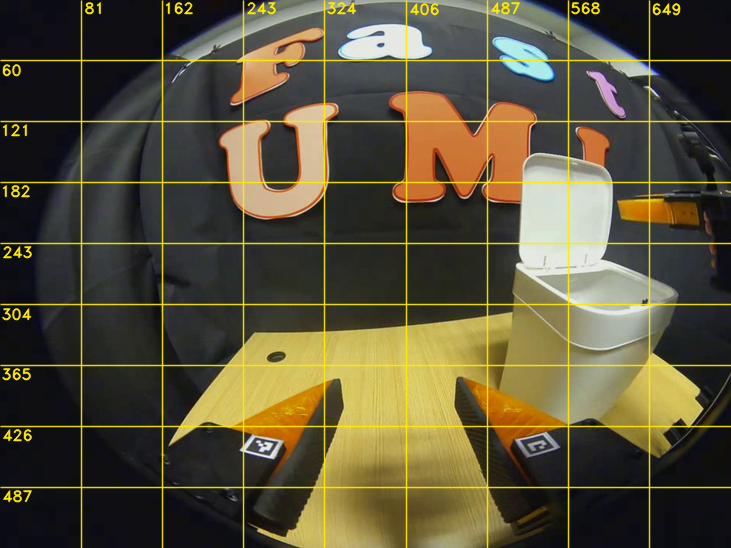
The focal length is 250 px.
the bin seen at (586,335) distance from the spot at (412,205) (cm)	45.4
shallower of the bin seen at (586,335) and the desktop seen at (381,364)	bin
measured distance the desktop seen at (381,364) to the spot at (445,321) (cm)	24.5
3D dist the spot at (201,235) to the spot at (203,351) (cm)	36.5
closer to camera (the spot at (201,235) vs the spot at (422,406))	spot at (422,406)
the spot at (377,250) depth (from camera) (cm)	57.3
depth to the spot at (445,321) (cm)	66.4
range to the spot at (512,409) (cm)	8.3
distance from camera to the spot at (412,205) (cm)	52.1
